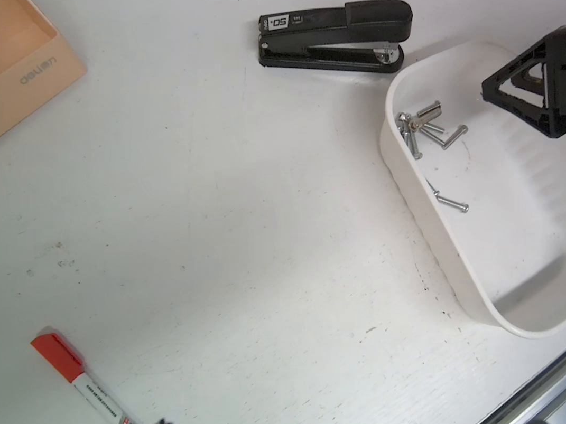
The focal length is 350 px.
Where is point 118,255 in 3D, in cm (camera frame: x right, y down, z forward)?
(-13.4, 3.6, 33.0)

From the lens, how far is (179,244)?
33.2cm

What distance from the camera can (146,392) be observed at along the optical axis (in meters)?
0.299

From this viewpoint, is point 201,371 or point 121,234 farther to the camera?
point 121,234

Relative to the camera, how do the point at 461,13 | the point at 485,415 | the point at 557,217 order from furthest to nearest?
1. the point at 461,13
2. the point at 557,217
3. the point at 485,415

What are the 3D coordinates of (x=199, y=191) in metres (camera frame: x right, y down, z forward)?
(-0.072, -0.016, 0.345)

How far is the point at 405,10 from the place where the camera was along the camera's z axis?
0.333m

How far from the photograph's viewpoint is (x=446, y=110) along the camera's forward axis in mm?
368

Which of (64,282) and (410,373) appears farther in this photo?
(64,282)

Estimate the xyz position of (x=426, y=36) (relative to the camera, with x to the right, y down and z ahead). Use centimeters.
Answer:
(16.6, -18.9, 39.6)

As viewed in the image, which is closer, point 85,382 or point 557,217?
point 85,382

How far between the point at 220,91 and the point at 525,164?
1.058 ft

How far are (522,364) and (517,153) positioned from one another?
0.674 ft

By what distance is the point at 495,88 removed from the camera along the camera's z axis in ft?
0.900

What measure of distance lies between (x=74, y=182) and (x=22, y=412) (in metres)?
0.171

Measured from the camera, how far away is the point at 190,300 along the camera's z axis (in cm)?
31.8

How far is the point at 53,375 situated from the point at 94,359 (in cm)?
2.9

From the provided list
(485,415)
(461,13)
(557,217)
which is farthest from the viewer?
(461,13)

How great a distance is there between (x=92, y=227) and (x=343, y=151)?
22.9cm

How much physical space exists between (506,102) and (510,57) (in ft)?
0.298

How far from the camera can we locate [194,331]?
0.311 meters

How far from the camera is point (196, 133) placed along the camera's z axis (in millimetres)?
361

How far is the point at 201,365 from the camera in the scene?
30.3 centimetres
